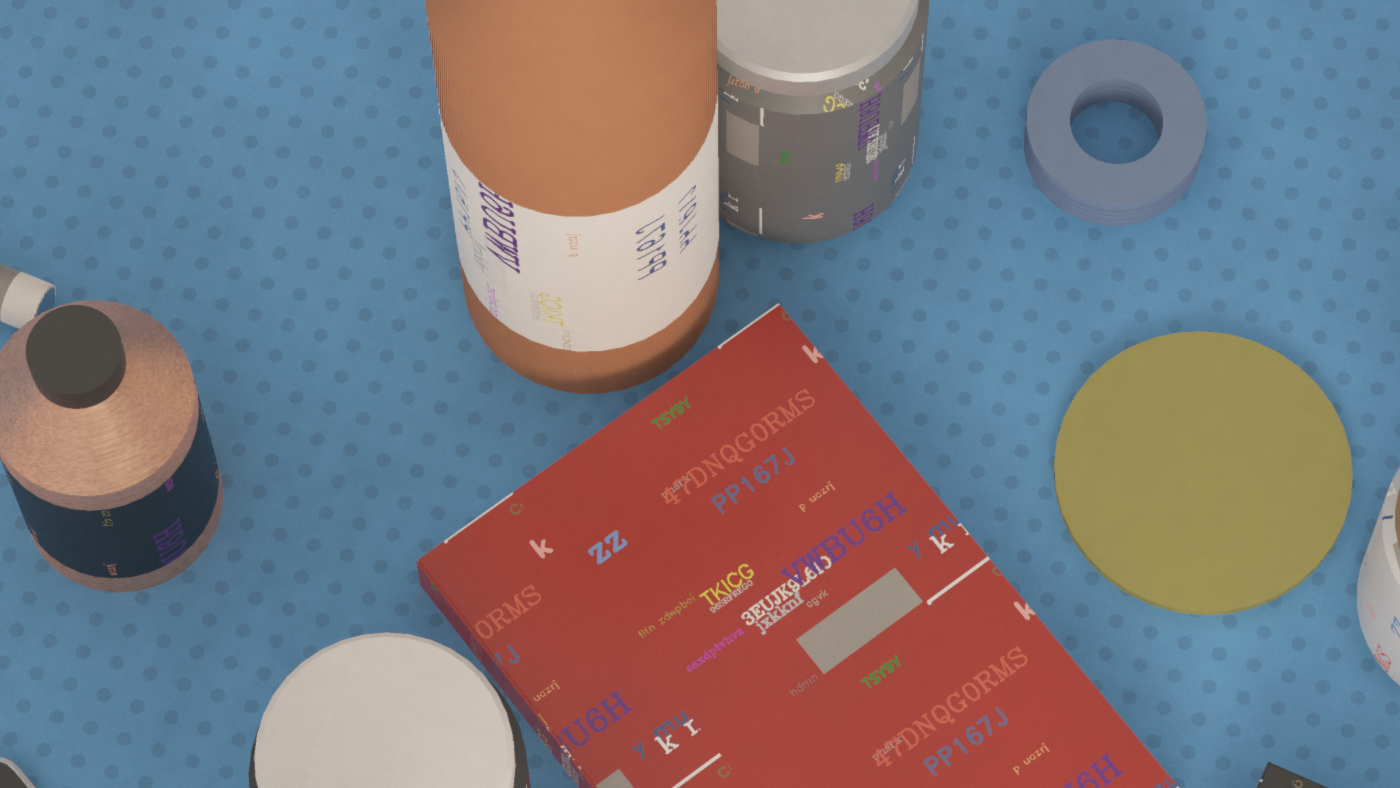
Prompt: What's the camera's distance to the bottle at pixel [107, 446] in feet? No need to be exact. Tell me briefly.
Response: 5 ft or so.

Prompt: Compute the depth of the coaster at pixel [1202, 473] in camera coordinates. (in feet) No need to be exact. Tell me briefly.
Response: 6 ft.

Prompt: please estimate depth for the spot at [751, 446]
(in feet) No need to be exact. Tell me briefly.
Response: 6 ft.

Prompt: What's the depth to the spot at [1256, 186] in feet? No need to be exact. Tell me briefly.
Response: Depth: 6 ft.

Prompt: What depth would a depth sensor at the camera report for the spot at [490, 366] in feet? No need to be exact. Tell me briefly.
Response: I'd estimate 6 ft.

